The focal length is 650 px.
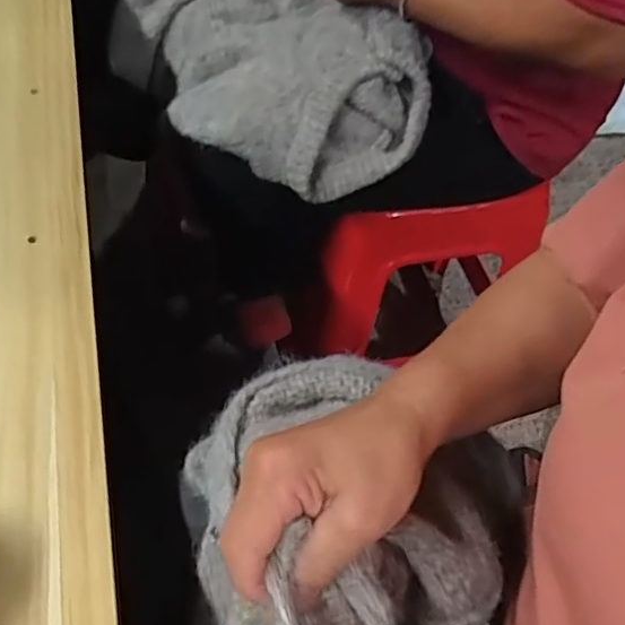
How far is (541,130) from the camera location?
75.0cm

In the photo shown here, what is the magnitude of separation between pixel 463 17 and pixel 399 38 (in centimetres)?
7.3

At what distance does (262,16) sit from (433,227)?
332mm

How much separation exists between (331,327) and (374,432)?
2.150 feet

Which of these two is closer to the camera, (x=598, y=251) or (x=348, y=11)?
(x=598, y=251)

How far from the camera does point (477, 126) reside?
0.785m

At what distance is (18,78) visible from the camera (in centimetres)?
56.7

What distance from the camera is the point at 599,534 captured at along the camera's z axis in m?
0.248

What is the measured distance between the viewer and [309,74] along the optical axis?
67.8 centimetres

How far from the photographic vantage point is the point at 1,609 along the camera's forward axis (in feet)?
1.005

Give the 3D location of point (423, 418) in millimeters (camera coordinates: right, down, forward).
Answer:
(50, 49, 294)

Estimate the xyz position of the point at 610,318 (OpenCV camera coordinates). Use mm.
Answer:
(135, 3, 298)

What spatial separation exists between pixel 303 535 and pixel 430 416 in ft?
0.258

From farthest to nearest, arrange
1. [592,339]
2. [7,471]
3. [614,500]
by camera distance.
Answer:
[7,471] > [592,339] > [614,500]

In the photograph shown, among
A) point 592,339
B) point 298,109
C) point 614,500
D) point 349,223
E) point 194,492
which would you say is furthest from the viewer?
point 349,223

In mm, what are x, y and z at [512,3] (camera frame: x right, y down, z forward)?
(173, -267, 579)

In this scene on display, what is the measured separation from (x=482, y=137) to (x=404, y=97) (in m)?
0.156

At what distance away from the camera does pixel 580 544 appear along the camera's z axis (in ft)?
0.838

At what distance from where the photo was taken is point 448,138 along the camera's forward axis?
0.788 metres

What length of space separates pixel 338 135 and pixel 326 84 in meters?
0.052

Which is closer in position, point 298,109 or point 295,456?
point 295,456

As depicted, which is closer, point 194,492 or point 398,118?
point 194,492

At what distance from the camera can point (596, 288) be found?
12.78 inches
